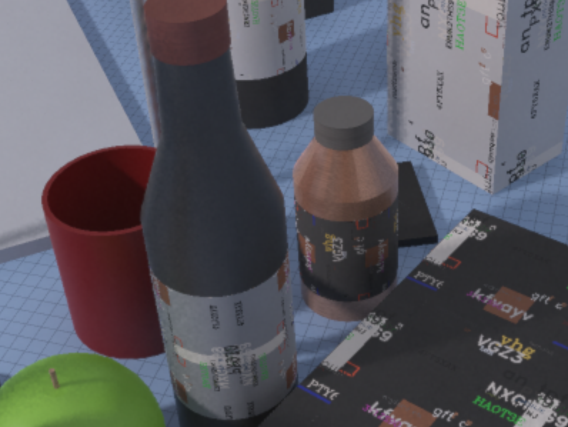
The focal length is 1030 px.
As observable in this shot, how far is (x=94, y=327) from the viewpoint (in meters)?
0.543

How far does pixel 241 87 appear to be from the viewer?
0.699 m

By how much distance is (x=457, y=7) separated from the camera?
1.952 ft

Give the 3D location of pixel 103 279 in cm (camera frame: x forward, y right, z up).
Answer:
(51.7, -9.1, -3.3)

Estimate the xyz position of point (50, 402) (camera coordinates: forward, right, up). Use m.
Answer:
(0.429, -0.098, -0.079)

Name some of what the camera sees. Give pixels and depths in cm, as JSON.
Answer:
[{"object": "box", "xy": [483, 12], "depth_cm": 58.0}, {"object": "bottle", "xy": [346, 213], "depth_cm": 51.8}]

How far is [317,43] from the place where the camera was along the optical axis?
0.809 m

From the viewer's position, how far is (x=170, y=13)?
1.191 feet

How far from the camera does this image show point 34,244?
62.3cm

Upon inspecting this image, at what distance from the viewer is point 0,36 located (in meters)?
0.831

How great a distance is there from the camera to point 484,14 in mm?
580

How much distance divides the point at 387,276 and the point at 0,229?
0.244 metres
